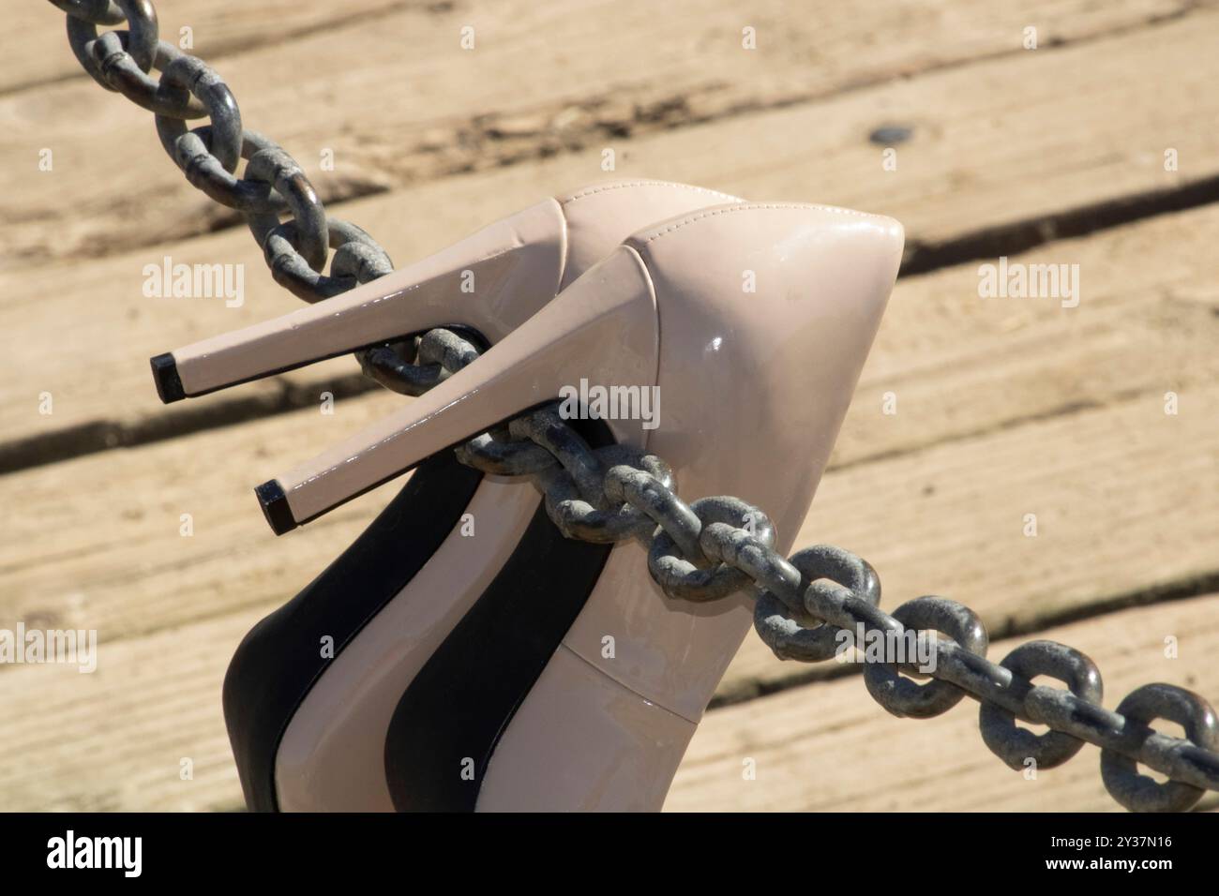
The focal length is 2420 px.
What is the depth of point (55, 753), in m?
0.804
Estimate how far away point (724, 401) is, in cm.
62.6
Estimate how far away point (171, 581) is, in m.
0.857
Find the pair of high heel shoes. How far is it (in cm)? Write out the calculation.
Position in the image: (512, 590)
Edge pixels: (287, 810), (787, 206)
Apparent size = sqrt((787 - 287)^2 + (810 - 206)^2) = 784 px
Actual size ≈ 21.0 cm
Distance = focal length * actual size / apparent size = 2420 * 21.0 / 784 = 64.8 cm
